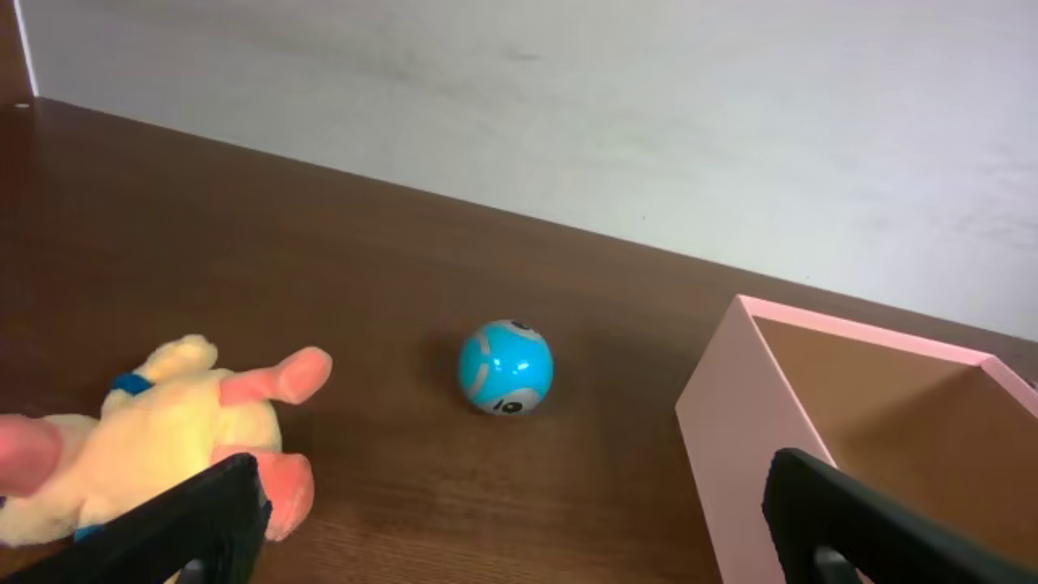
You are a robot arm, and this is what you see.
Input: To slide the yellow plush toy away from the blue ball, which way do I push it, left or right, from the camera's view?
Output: left
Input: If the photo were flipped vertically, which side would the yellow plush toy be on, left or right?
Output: left
